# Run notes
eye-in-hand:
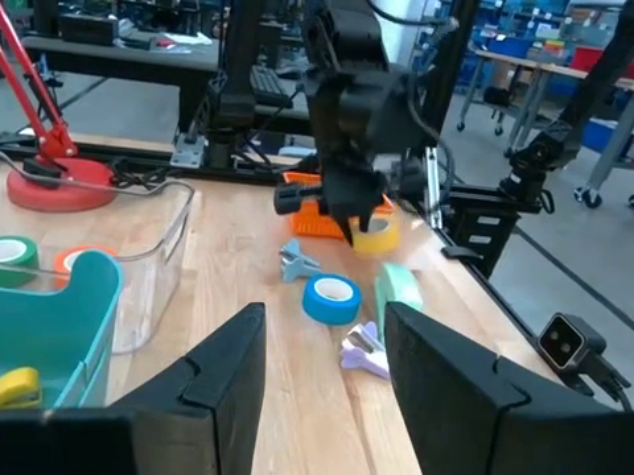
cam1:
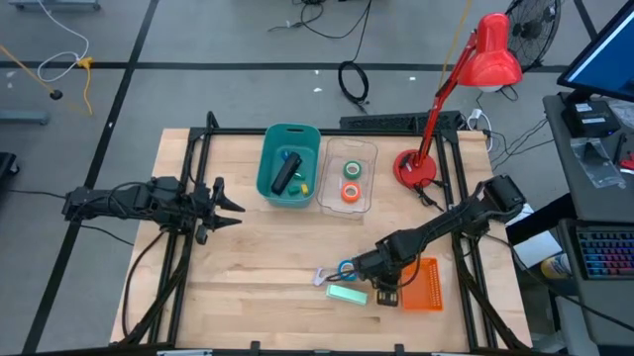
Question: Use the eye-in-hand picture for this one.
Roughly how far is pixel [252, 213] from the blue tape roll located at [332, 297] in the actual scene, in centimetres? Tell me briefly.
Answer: I get 24.7 cm.

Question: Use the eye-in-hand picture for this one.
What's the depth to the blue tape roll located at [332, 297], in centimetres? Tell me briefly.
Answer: 45.8 cm from the camera.

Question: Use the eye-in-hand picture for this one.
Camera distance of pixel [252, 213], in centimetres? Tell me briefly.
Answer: 65.3 cm, roughly.

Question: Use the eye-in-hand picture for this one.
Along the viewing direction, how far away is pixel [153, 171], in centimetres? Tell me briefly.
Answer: Around 68.7 cm.

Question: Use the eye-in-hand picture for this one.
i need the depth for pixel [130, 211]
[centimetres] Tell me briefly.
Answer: Roughly 58.4 cm.

